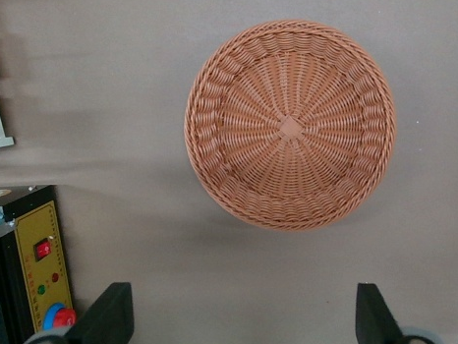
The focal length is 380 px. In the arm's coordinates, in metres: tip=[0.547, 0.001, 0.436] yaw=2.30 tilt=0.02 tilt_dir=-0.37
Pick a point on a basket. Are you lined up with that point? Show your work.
Basket: pixel (289, 130)
Spot straight below the gripper: (270, 153)
Offset right in the image: about 0.030 m
Offset up in the image: about 0.035 m
Image right, in the arm's axes = (cos(yaw), sin(yaw)) = (cos(2.30), sin(2.30)) = (-0.666, 0.746)
Image up, in the arm's axes = (-sin(yaw), cos(yaw)) = (-0.746, -0.666)
Move = offset right * image right + offset up * image up = 0.030 * (-0.666, 0.746) + 0.035 * (-0.746, -0.666) = (-0.046, -0.001) m
Goal = tip + move = (0.547, 0.001) + (-0.046, -0.001) = (0.501, 0.000) m
Length of the move = sqrt((-0.046)^2 + (-0.001)^2) = 0.046 m
Lined up (within 0.02 m)? 0.046 >= 0.02, so no
